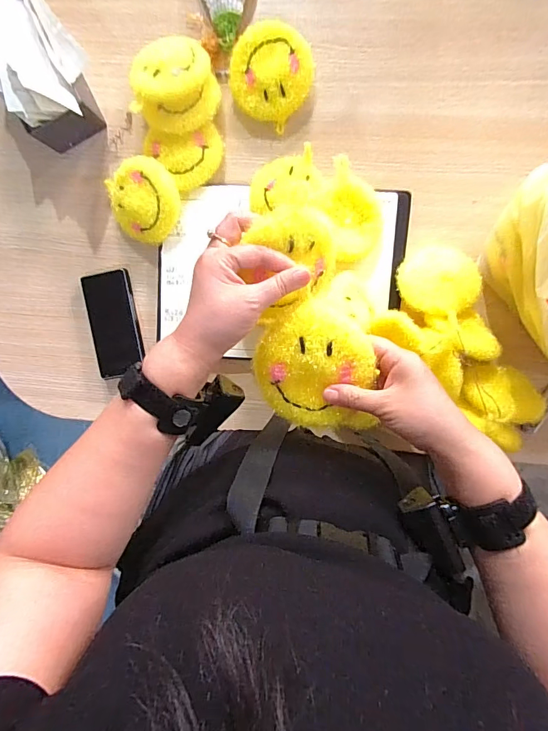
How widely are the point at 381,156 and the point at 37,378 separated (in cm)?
63.6

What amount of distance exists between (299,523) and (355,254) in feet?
1.26

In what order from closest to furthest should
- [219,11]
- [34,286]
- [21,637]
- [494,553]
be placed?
[21,637] < [494,553] < [219,11] < [34,286]

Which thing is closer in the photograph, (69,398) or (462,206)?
(462,206)

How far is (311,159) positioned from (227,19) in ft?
0.73

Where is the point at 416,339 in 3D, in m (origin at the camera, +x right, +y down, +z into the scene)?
(0.178, -0.032, 0.507)

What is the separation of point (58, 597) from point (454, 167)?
67.8 cm

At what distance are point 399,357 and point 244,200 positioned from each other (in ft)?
1.18

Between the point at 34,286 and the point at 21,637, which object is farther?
the point at 34,286

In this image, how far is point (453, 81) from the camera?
0.57 meters

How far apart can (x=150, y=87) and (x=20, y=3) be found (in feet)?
0.66

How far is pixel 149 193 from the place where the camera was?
0.56m

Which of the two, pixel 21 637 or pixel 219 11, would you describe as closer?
pixel 21 637

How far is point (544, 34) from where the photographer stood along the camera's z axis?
1.826 ft

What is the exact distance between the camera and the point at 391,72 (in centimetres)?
57.3

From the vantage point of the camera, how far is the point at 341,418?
0.38 metres

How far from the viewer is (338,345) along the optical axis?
13.83 inches

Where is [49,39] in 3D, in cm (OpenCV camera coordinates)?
(-28.8, -41.8, 52.0)

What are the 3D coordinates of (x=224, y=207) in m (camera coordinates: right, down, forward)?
(-0.073, -0.230, 0.590)

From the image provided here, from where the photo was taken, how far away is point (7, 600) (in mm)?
273

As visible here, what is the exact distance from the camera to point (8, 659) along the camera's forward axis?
23.4 centimetres

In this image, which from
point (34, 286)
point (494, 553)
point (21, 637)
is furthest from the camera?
point (34, 286)

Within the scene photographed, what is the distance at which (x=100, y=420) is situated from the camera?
0.33 meters
